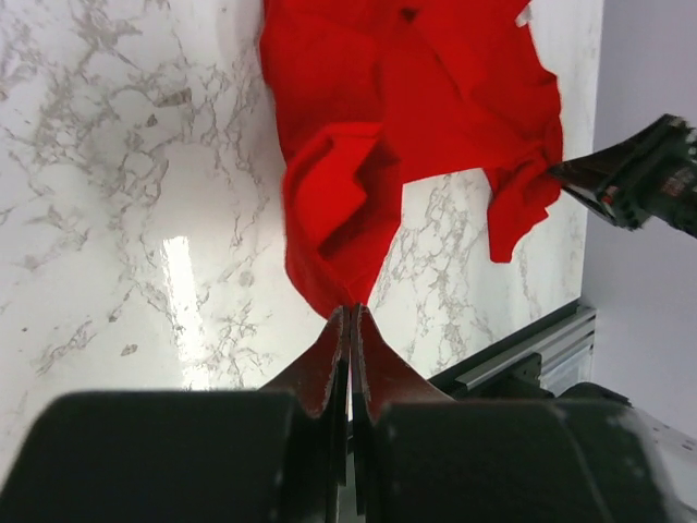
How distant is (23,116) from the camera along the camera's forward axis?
22.9 centimetres

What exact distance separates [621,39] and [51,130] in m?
0.78

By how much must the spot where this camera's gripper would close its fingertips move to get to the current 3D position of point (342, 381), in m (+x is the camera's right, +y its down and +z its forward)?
(-0.001, 0.006, -0.062)

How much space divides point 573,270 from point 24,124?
2.338ft

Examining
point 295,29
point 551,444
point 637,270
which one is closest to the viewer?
point 551,444

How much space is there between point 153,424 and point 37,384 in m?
0.29

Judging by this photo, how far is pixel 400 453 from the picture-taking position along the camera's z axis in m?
0.03

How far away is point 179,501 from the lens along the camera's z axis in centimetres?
2.9

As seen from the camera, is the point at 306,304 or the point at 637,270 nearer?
the point at 306,304

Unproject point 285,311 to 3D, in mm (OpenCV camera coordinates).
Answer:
(-57, 40, 356)

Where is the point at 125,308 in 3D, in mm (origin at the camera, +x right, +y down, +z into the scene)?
(-149, 30, 277)

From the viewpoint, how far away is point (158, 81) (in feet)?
0.88

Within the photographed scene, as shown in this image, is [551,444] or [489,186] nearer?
[551,444]

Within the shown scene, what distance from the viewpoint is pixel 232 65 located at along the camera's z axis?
11.60 inches

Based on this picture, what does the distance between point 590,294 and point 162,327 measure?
745mm

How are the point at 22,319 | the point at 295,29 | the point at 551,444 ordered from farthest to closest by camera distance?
1. the point at 295,29
2. the point at 22,319
3. the point at 551,444

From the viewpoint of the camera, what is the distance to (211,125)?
11.52 inches

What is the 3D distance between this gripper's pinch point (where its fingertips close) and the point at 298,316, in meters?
0.22

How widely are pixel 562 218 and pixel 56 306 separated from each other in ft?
2.05

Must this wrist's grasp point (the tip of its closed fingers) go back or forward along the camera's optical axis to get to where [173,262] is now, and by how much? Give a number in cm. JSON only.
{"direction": "forward", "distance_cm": 14.2}

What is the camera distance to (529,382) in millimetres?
592

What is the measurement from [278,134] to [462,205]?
242mm

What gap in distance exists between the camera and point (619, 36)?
664mm

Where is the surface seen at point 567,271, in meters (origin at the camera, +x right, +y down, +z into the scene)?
(0.340, 0.014, 0.677)

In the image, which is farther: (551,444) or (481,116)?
(481,116)

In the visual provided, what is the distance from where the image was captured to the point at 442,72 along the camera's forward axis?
0.40m

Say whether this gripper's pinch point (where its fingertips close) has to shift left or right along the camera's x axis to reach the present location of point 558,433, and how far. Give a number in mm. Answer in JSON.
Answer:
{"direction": "right", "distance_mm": 17}
